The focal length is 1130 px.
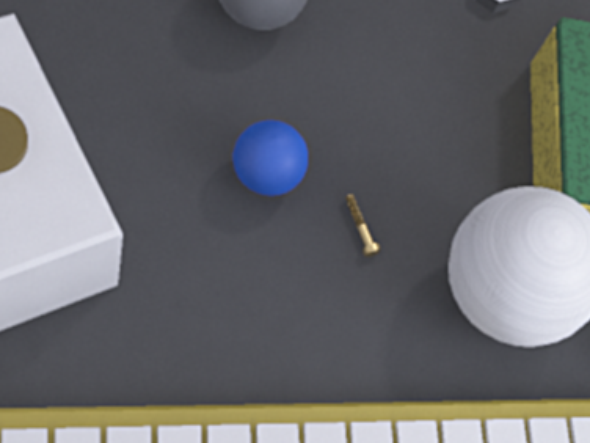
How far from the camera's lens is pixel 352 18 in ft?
1.812

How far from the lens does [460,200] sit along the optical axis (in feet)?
1.706

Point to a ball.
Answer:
(529,266)

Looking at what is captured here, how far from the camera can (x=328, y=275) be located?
0.491m

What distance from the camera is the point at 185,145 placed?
50.6 cm

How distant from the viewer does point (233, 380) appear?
1.520ft

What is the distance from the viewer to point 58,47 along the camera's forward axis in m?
0.516

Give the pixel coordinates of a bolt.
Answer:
(363, 228)
